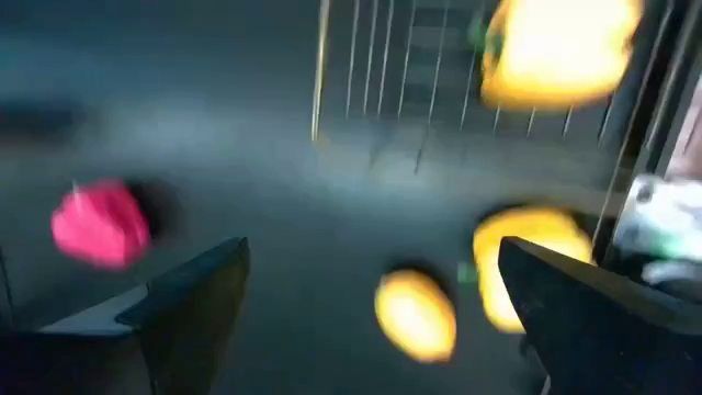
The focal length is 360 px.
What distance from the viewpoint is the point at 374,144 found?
12.22 inches

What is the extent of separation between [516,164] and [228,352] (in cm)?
36.7

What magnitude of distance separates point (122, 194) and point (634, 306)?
1.349 ft

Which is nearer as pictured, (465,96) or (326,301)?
(465,96)

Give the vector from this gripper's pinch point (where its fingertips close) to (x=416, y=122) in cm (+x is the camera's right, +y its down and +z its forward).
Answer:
(4.4, -8.1, 18.8)

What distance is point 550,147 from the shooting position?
0.278 meters

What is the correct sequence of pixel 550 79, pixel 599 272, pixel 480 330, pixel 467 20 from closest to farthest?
pixel 599 272, pixel 550 79, pixel 467 20, pixel 480 330

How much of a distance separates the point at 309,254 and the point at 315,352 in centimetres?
11.6

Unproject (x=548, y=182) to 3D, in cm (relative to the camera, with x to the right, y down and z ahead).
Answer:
(16.0, -1.1, 28.5)

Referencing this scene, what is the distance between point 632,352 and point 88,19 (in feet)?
1.530

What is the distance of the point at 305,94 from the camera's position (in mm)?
313

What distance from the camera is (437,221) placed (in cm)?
31.5

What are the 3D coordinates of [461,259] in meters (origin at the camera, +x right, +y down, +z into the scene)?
(0.099, 0.056, 0.318)

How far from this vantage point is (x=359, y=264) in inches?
13.51

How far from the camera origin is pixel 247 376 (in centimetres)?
41.4

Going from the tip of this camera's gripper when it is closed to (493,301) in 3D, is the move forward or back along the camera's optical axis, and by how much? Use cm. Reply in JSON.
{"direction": "forward", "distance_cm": 16.4}

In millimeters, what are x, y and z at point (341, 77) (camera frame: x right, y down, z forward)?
(-8, -102, 302)

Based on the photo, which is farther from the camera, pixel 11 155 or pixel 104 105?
pixel 11 155

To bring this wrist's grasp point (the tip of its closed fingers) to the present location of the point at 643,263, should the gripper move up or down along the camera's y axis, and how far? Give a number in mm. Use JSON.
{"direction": "down", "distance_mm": 28}

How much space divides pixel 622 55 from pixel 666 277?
0.141 metres

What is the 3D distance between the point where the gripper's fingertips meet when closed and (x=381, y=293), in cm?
21.8

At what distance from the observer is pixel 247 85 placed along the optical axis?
32.4 centimetres

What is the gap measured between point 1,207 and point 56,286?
119 millimetres

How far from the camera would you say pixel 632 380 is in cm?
6.4

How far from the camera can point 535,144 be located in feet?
0.921

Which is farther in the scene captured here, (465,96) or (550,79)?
(465,96)

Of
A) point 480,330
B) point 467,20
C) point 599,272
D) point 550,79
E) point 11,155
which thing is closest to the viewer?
point 599,272
